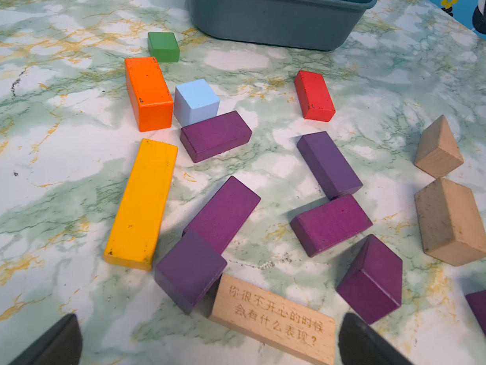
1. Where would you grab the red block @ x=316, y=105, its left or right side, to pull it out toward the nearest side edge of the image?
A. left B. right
B. right
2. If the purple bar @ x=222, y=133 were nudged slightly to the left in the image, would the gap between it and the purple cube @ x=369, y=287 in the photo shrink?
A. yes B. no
B. no
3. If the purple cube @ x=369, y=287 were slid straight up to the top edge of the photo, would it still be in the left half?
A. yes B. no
B. no
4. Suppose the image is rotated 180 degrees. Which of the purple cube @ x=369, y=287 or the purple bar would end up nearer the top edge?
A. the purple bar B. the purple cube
B. the purple cube
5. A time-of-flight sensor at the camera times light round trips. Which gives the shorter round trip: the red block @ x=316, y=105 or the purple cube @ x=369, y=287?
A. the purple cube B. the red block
A. the purple cube
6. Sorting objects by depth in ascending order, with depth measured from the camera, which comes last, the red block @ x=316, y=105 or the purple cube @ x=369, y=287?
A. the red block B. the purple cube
A. the red block
